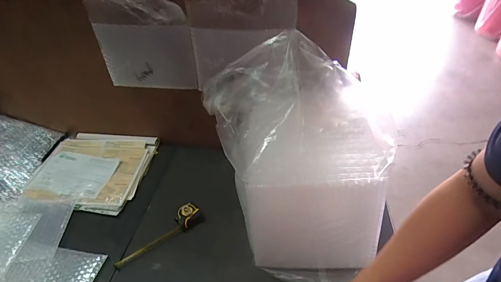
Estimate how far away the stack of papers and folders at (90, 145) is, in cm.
88.6
